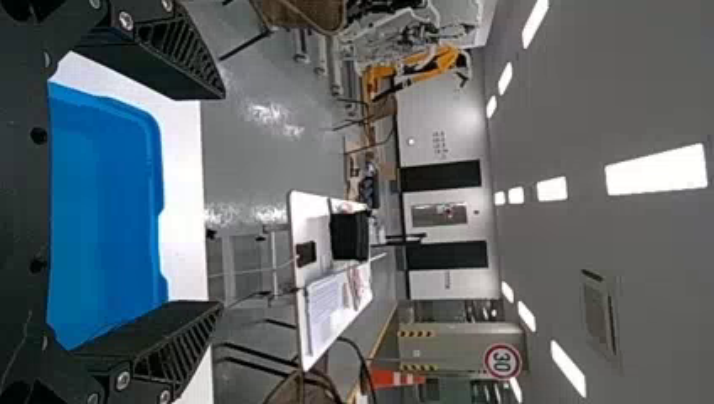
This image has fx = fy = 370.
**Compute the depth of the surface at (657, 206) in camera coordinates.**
2.58 metres

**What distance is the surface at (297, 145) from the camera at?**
3.20 metres

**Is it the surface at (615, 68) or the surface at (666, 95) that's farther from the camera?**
the surface at (615, 68)

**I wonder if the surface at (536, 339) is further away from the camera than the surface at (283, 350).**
yes

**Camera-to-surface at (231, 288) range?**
1.33 metres

